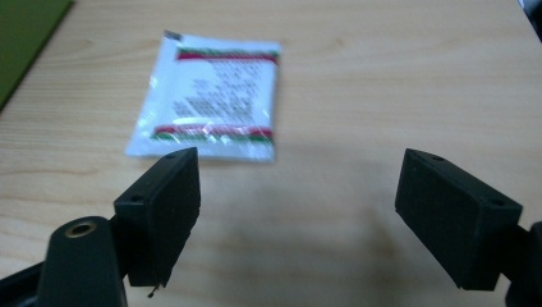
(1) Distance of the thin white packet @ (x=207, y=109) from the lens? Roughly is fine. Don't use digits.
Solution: fourteen centimetres
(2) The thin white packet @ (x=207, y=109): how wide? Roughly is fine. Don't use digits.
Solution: seven centimetres
